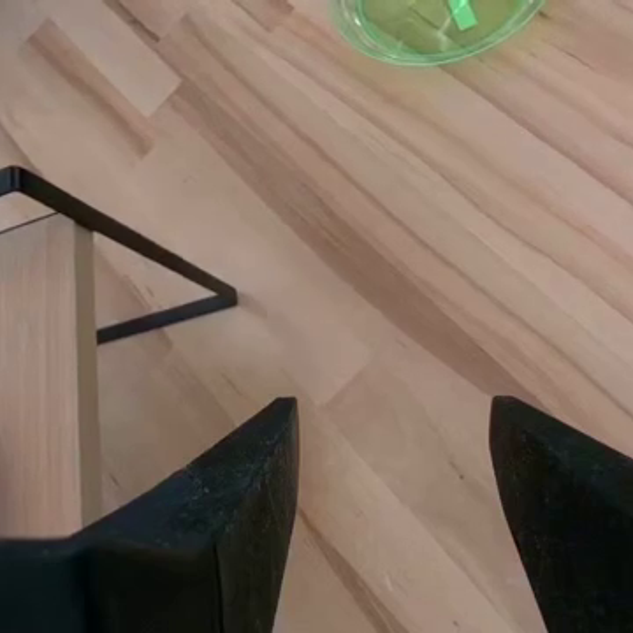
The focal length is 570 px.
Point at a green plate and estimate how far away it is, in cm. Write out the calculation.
Pixel: (408, 32)
Edges: (341, 32), (514, 32)
Size in the image = 514 - 341 = 173 px
True size ≈ 12.2 cm
Distance from the camera = focal length * true size / size in the image = 570 * 12.2 / 173 = 40.2 cm
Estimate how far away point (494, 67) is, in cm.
36.9
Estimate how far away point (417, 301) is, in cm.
34.3
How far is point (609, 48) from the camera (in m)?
0.35
